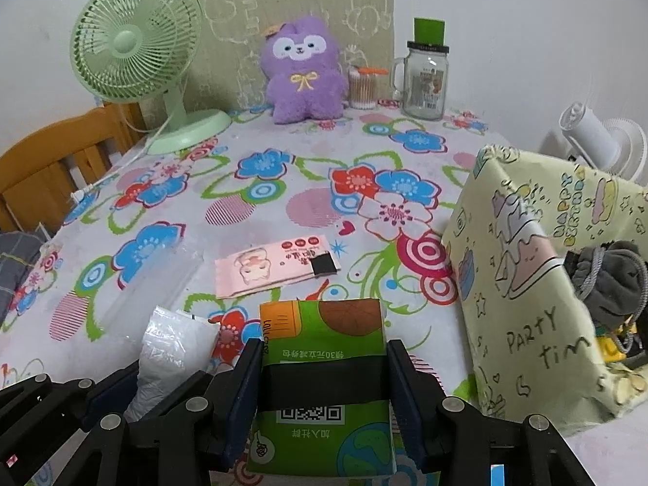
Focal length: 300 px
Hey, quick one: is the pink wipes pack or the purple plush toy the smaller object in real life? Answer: pink wipes pack
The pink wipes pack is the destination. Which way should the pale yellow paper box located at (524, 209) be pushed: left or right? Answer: left
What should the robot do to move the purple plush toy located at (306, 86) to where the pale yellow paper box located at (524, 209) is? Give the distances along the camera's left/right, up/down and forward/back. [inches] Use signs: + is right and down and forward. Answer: [+4.6, +10.5, -12.0]
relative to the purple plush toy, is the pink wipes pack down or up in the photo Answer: down
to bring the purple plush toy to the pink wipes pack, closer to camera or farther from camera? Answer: closer
